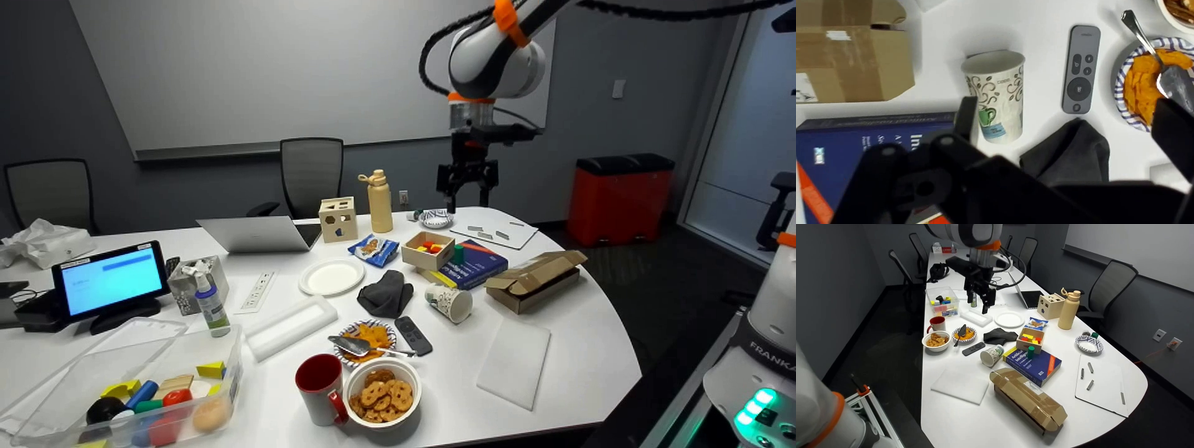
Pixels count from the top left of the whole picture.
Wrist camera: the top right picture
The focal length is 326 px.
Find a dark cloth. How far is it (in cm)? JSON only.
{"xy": [1071, 155], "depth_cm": 49.5}
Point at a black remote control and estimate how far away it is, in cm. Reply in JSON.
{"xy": [1081, 69], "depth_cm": 50.5}
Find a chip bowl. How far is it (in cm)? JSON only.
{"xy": [1117, 87], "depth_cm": 48.9}
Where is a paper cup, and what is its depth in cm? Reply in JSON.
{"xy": [998, 101], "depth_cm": 42.8}
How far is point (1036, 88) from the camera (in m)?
0.51
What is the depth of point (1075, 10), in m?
0.49
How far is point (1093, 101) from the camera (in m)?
0.53
